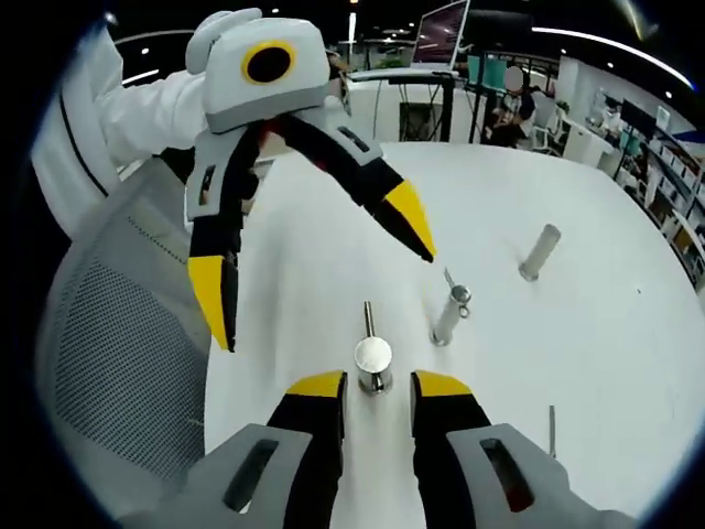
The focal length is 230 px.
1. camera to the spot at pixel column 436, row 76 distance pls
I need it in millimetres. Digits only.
389
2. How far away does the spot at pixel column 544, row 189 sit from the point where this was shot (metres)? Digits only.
0.342
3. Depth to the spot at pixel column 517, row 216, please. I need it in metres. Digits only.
0.281
